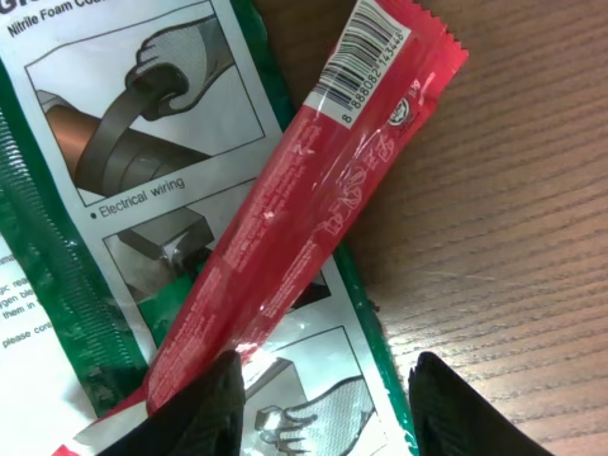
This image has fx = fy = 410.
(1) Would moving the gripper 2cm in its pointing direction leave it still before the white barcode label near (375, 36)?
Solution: yes
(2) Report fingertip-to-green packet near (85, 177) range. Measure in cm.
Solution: 7.6cm
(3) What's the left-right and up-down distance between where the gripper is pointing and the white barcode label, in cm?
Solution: right 1.3cm, up 7.0cm
